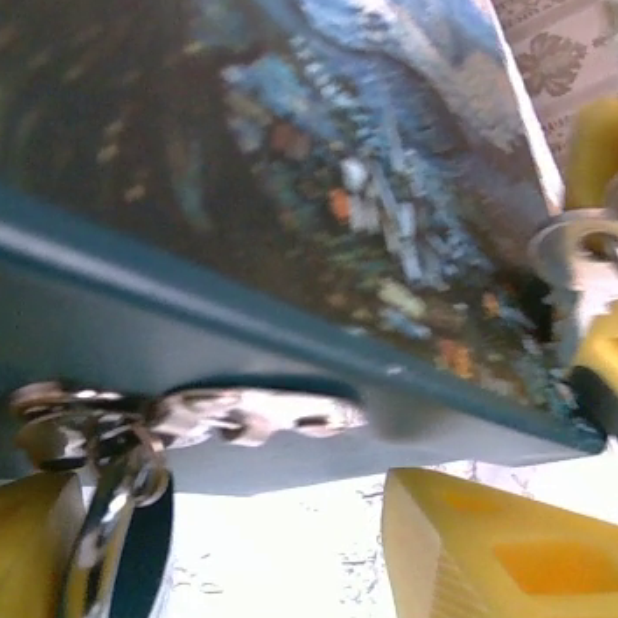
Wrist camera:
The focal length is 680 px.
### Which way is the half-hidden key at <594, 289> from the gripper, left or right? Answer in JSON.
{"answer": "right"}

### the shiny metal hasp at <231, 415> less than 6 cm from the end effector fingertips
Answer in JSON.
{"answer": true}

